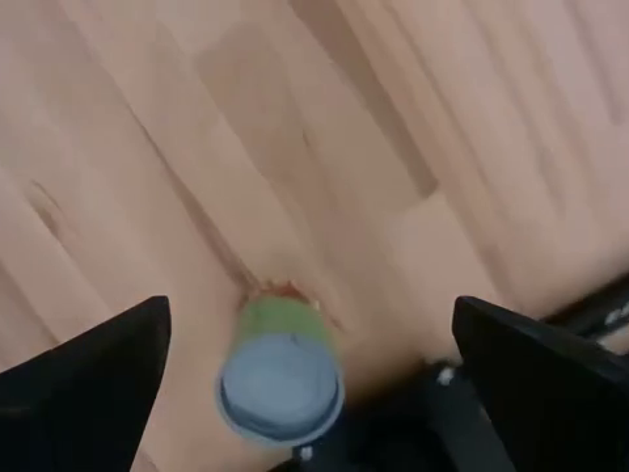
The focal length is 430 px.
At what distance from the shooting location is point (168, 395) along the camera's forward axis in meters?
0.297

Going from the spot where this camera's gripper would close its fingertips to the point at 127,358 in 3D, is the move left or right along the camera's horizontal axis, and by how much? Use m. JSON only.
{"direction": "left", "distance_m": 0.037}

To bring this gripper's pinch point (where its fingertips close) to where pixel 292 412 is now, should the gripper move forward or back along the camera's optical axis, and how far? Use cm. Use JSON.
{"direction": "forward", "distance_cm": 10.4}

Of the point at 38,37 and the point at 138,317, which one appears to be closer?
the point at 138,317

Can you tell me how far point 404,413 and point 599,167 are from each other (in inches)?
8.06

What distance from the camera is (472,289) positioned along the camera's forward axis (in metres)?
0.299

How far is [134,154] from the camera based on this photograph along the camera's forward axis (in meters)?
0.263

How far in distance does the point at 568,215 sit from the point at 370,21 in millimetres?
180

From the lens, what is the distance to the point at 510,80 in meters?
0.274

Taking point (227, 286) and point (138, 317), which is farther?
point (227, 286)

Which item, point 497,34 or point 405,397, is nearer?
point 497,34

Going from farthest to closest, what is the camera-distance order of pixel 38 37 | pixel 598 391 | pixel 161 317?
pixel 38 37 > pixel 161 317 > pixel 598 391

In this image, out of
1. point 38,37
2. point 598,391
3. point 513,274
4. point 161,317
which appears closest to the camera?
point 598,391

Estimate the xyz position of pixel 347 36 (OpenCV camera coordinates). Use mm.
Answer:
(20, -121, 261)

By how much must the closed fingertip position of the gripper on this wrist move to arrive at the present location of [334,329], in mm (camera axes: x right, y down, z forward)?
(12, 45, 187)

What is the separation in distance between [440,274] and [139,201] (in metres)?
0.206

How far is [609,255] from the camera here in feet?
0.990

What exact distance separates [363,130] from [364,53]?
46 mm

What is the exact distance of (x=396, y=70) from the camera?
267 millimetres

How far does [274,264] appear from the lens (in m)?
0.284

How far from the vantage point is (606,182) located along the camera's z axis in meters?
0.292

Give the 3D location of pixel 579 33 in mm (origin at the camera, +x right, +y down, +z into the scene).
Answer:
(161, -123, 272)

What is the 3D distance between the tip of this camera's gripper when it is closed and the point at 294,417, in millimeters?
127

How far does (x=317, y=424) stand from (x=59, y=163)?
22.3cm

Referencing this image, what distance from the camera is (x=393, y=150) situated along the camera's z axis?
27.6cm

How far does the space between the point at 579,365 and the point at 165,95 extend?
0.255 m

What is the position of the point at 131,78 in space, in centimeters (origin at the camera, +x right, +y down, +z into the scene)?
(-11.3, -9.8, 25.5)
